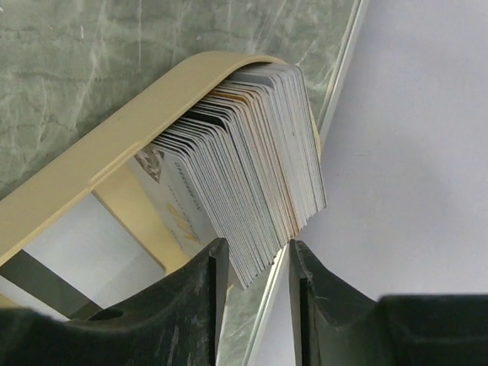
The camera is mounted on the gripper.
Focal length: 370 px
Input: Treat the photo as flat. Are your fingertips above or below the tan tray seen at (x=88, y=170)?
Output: below
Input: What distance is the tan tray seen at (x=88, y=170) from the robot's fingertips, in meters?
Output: 0.069 meters
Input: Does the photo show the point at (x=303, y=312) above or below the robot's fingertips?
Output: below
